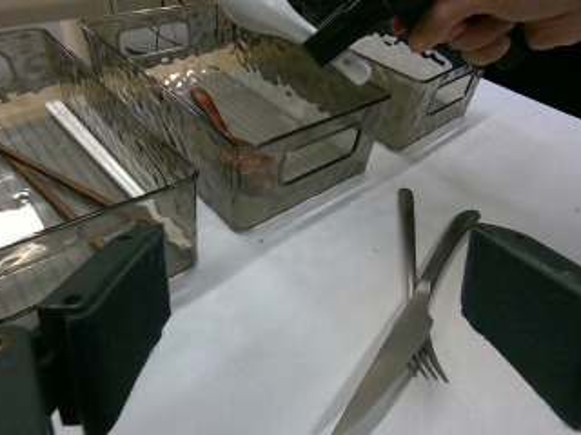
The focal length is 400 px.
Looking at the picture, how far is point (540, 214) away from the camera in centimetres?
35.5

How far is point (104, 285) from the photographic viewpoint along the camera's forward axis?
0.069 meters

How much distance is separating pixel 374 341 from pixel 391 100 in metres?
0.235

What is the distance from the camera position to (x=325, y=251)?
291 millimetres

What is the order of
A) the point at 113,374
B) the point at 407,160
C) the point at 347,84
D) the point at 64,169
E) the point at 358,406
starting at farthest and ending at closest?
the point at 407,160
the point at 347,84
the point at 64,169
the point at 358,406
the point at 113,374

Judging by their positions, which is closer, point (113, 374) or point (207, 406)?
point (113, 374)

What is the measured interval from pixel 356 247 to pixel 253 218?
0.080m

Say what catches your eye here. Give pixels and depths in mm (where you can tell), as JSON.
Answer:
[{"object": "brown wooden spoon", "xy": [215, 115]}, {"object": "fork", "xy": [411, 272], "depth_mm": 280}, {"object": "knife", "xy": [409, 318], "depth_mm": 245}, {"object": "white spoon", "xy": [282, 20], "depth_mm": 291}]

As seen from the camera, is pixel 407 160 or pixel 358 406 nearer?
pixel 358 406

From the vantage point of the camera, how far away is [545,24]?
9.87 inches

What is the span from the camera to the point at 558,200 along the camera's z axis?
374 mm

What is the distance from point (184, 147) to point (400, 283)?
18.8cm

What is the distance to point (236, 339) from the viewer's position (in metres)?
0.231

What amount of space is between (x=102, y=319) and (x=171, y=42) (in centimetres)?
44.0

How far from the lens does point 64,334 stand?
2.41 inches

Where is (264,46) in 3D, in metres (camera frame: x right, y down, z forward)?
(-0.028, -0.179, 0.410)

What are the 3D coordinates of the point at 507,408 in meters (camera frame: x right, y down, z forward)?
(0.121, 0.107, 0.221)

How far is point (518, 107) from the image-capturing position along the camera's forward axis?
1.705 feet
